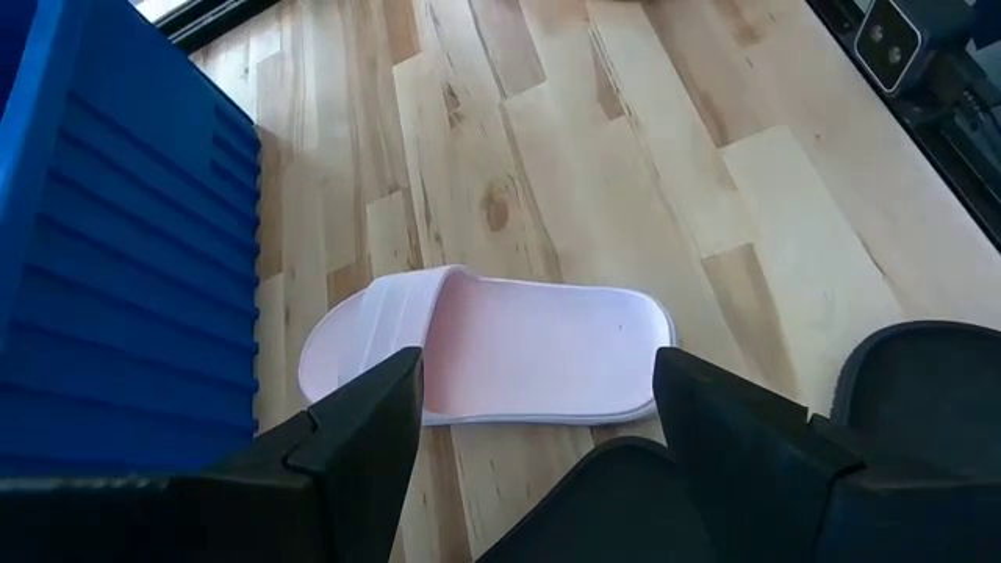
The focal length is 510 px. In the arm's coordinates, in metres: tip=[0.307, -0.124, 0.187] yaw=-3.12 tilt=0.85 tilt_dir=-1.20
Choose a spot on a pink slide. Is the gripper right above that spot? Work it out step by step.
Pink slide: pixel (540, 349)
Where the gripper would land: (652, 458)
Offset right in the picture ≈ -0.055 m
Offset up in the picture ≈ 0.062 m
Picture right, in the arm's axes = (cos(yaw), sin(yaw)) = (cos(-3.12), sin(-3.12)) = (-1.000, -0.022)
Picture up, in the arm's axes = (-sin(yaw), cos(yaw)) = (0.022, -1.000)
Move = offset right × picture right + offset up × picture up = -0.055 × (-1.000, -0.022) + 0.062 × (0.022, -1.000) = (0.056, -0.061) m
New position = tip + move = (0.307, -0.124) + (0.056, -0.061) = (0.363, -0.185) m
Length of the move = √(0.056² + (-0.061)²) = 0.083 m
Lined up (within 0.02 m)? 0.083 ≥ 0.02, so no
